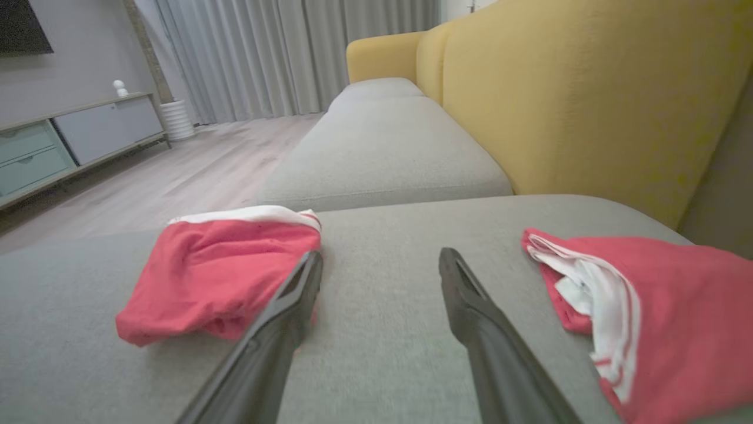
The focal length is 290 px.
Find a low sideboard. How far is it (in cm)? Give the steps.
Pixel: (71, 142)
Edges: (61, 111), (83, 170)
Apparent size = √((83 − 61)² + (170 − 111)²) = 63 px
Physical size ≈ 37.9 cm
Depth = focal length × physical size ÷ apparent size = 290 × 37.9 ÷ 63 = 174.5 cm
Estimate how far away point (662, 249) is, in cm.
24.4
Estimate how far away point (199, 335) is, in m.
0.242
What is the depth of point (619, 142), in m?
0.466
